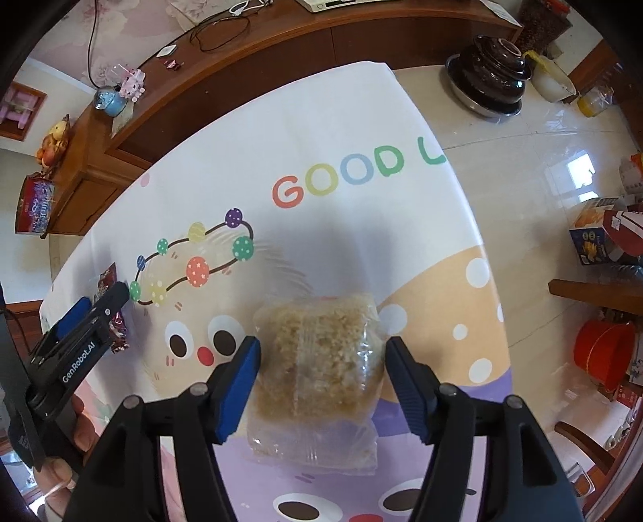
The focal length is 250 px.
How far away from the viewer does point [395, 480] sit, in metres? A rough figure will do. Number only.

0.14

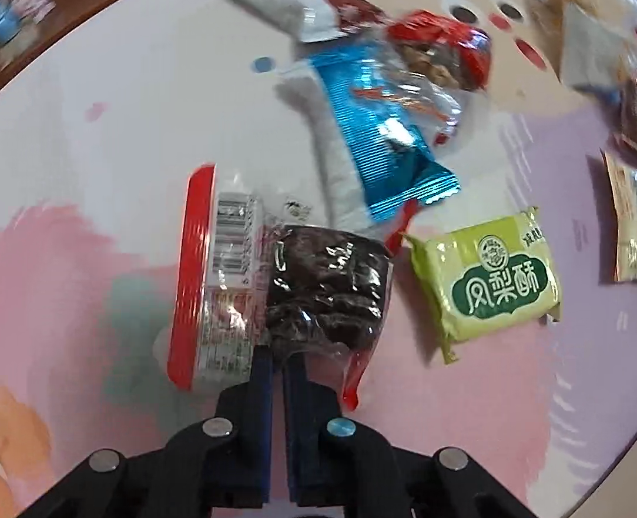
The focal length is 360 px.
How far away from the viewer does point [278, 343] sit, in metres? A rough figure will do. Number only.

0.11

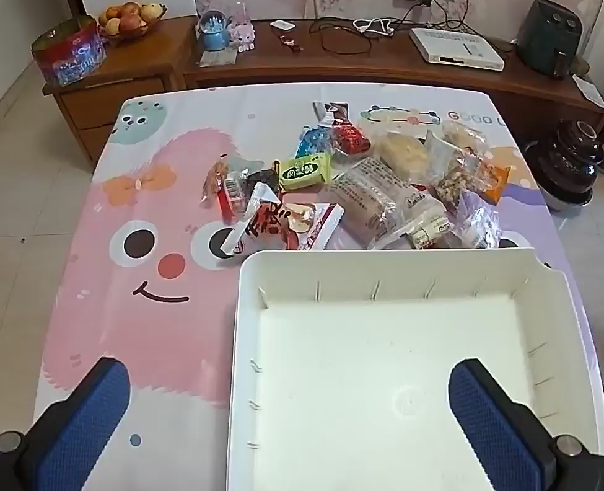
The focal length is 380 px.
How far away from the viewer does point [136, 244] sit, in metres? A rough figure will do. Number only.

0.44

